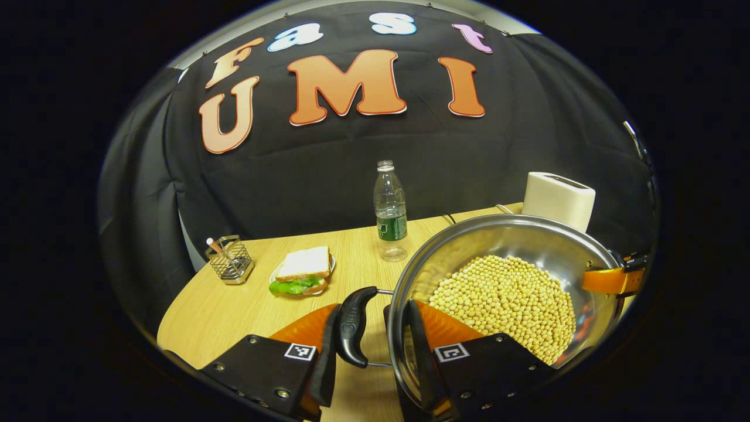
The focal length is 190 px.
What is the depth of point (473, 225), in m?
0.185
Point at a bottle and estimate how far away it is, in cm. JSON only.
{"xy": [389, 198], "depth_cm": 32.1}
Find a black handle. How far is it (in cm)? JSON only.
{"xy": [353, 317], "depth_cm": 10.7}
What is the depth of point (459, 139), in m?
0.507
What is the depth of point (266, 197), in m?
0.558
